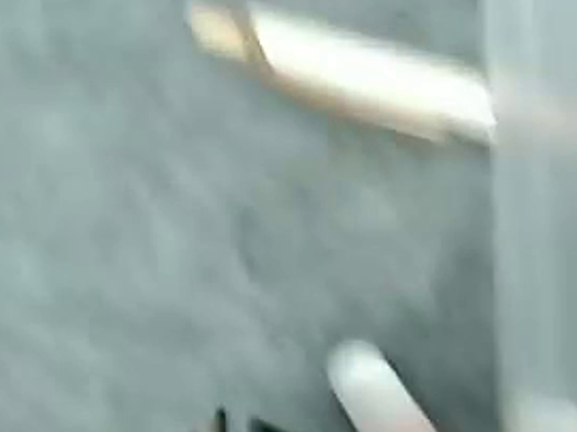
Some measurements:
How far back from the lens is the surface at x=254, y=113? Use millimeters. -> Somewhere near 219 mm.
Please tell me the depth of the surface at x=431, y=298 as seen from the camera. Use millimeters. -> Looks like 190 mm.
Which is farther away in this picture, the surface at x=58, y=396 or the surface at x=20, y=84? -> The surface at x=20, y=84 is further.
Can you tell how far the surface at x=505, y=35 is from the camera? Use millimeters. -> Roughly 219 mm from the viewpoint.
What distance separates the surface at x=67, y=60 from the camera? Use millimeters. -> I'd say 234 mm.
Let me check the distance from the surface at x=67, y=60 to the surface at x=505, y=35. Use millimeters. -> Around 102 mm, point to point.
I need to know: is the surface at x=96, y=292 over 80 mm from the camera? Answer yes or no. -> Yes
